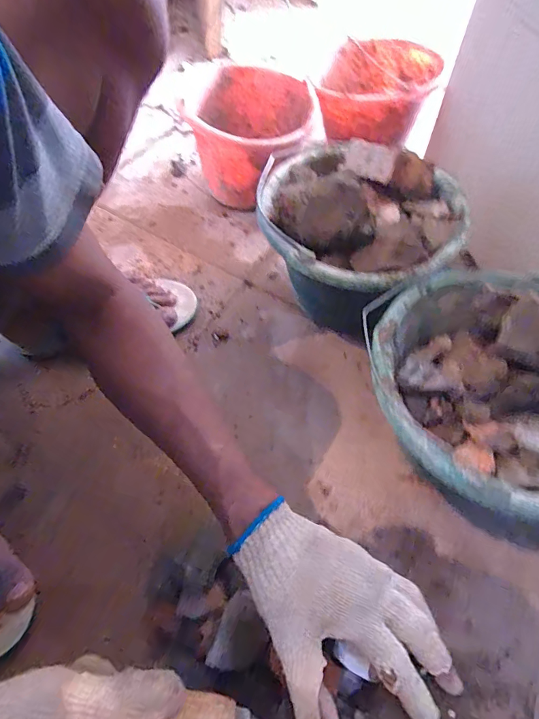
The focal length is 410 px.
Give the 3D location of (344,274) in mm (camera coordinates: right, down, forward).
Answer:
(86, -98, 464)

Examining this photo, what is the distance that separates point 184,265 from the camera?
2.285 ft

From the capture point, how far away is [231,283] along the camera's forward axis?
26.57 inches

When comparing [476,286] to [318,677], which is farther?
[476,286]

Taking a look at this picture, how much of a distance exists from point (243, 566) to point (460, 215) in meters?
0.471

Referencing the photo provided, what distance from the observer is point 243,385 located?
1.886 ft

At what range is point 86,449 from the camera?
54.3 cm

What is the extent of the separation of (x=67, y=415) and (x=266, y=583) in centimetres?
38.4

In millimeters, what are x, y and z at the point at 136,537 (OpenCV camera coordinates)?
(-159, 212, 487)

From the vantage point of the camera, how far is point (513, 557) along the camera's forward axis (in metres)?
0.462

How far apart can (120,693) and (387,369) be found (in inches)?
12.90

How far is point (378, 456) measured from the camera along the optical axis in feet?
1.702

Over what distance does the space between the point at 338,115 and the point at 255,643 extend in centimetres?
78.7

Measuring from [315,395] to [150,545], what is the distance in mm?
277

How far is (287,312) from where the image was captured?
0.642 metres

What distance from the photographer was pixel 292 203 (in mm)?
483

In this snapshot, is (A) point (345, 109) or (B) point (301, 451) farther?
(A) point (345, 109)

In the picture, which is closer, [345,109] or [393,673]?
[393,673]

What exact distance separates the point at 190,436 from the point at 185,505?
18.8 cm

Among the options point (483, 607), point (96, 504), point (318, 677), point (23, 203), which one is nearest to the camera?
point (23, 203)

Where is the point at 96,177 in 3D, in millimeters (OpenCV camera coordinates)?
(-129, -136, 303)

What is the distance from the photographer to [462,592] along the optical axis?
44.7 cm

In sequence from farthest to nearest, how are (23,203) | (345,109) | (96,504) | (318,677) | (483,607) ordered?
(345,109) → (96,504) → (483,607) → (318,677) → (23,203)
